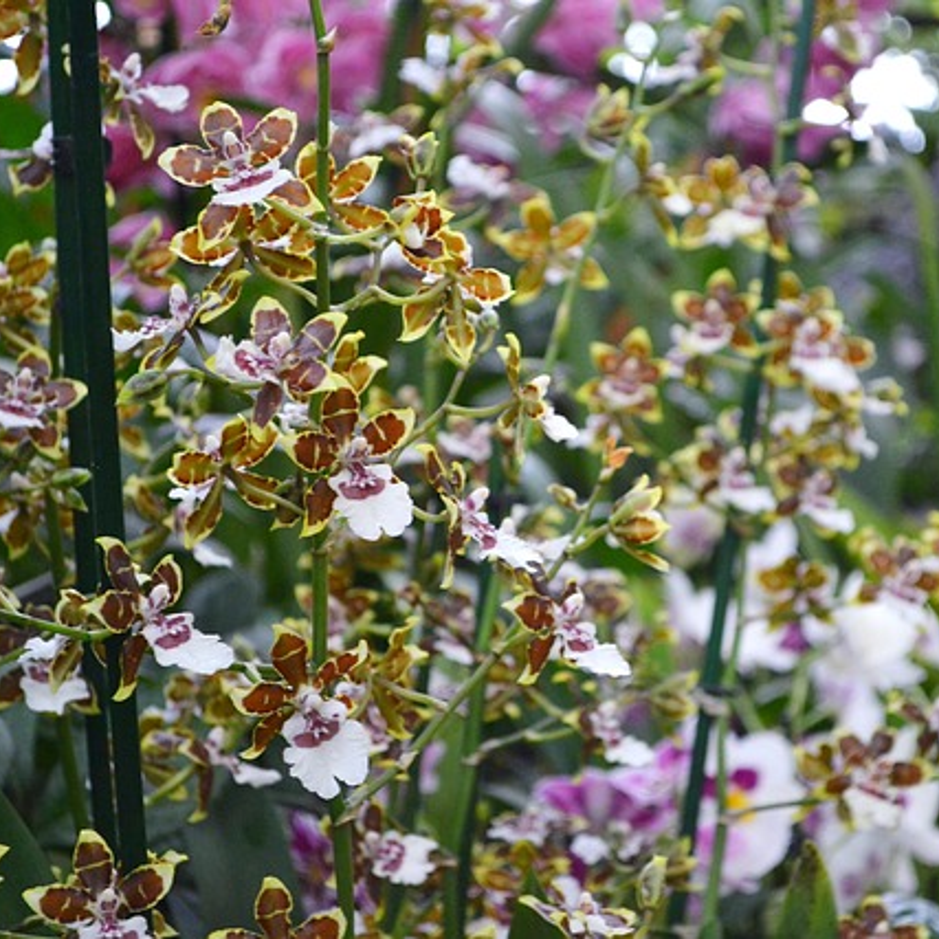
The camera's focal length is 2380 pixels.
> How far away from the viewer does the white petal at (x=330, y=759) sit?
0.766 m
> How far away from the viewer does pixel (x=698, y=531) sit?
1.264 m
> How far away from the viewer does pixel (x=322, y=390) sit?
0.761 m
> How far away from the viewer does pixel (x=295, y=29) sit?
1.209 m
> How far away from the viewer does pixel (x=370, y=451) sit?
0.768 m
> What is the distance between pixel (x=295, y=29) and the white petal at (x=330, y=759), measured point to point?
0.549 m
